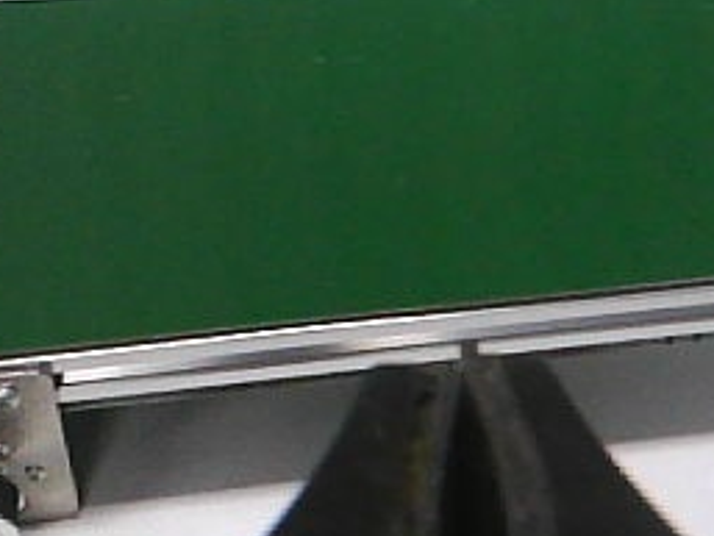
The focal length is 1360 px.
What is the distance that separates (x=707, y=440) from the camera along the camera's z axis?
42.1 cm

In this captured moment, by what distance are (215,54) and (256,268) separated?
0.303ft

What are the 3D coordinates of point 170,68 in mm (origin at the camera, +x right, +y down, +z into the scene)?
(-59, -63, 432)

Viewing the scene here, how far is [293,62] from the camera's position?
1.422ft

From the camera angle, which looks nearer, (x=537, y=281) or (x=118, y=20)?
(x=537, y=281)

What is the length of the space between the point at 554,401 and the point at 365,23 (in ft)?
1.146

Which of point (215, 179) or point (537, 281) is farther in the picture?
point (215, 179)

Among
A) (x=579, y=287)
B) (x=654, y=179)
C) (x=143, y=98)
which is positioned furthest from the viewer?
(x=143, y=98)

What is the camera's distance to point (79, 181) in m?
0.400

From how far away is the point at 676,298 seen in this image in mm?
370

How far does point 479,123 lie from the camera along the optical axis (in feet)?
1.354

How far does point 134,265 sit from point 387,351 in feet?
0.239

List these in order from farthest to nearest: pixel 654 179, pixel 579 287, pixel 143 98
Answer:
pixel 143 98 > pixel 654 179 > pixel 579 287

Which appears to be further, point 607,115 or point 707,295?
point 607,115

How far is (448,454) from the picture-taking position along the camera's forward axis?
0.104 metres

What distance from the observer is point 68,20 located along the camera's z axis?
44.8 cm

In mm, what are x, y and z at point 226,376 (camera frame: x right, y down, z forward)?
(-35, 28, 371)

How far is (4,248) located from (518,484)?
30.7cm

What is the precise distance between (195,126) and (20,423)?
0.101 m

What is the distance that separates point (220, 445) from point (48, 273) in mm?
82

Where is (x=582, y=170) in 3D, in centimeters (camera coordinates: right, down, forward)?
(6.6, -2.9, 39.8)

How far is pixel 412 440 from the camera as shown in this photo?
104 millimetres

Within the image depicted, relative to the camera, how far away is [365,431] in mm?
107
